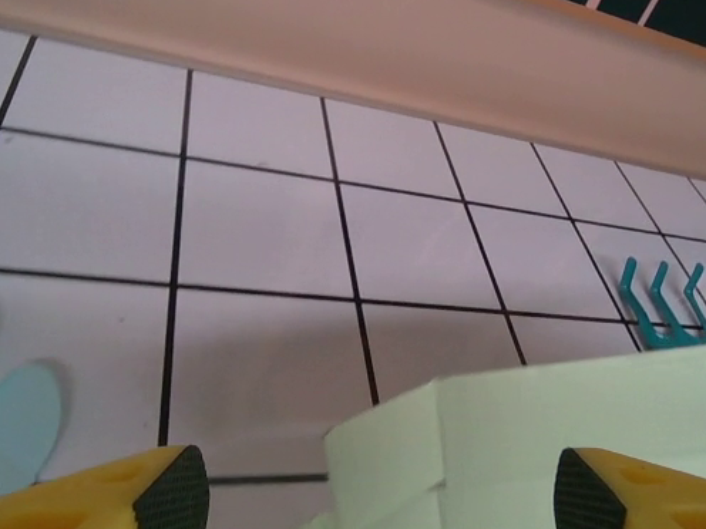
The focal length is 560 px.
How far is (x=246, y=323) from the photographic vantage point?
287mm

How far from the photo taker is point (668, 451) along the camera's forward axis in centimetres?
17.9

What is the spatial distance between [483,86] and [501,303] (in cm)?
23.4

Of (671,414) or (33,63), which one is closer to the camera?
(671,414)

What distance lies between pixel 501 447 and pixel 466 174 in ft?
0.959

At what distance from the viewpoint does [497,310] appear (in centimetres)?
35.1

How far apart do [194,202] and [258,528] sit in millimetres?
183

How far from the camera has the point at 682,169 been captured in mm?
620

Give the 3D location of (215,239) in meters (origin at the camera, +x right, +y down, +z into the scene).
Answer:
(-0.076, -0.014, 0.315)

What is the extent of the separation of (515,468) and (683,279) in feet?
1.128

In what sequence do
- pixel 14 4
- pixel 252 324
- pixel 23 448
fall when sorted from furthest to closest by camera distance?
pixel 14 4 > pixel 252 324 > pixel 23 448

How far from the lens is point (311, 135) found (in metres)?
0.406

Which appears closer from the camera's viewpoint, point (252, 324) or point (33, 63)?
point (252, 324)

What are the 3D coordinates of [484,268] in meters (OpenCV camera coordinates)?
(0.088, 0.002, 0.374)

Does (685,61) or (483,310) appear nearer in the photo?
(483,310)

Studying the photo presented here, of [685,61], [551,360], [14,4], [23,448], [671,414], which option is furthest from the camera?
[685,61]

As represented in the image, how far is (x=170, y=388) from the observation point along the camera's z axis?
252 millimetres

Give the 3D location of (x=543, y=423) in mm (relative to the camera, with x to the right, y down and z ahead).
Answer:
(62, 52, 181)

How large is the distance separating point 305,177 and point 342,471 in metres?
0.243

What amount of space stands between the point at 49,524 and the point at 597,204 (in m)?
0.483

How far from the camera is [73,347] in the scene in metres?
0.250

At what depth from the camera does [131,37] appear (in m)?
0.418

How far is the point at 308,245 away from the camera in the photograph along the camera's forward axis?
1.101 feet
